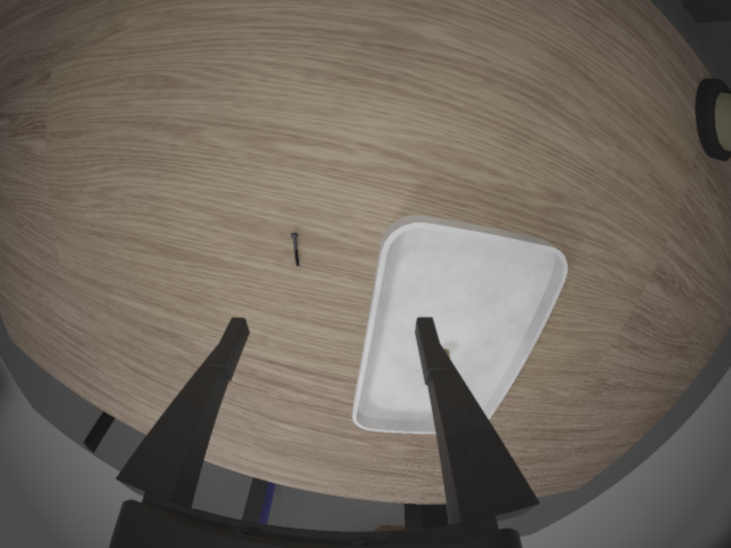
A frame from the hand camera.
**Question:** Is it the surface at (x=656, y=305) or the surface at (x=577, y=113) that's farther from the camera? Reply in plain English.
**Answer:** Of the surface at (x=656, y=305) and the surface at (x=577, y=113), the more distant from the viewpoint is the surface at (x=656, y=305).

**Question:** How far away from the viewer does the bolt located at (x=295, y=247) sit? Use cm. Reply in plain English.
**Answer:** The bolt located at (x=295, y=247) appears at a camera distance of 21.0 cm.

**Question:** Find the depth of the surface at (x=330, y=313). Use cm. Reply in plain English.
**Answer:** Relative to the camera, the surface at (x=330, y=313) sits at a depth of 24.0 cm.

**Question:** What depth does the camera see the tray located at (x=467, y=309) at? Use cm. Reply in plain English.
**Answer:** The camera is separated from the tray located at (x=467, y=309) by 23.1 cm.

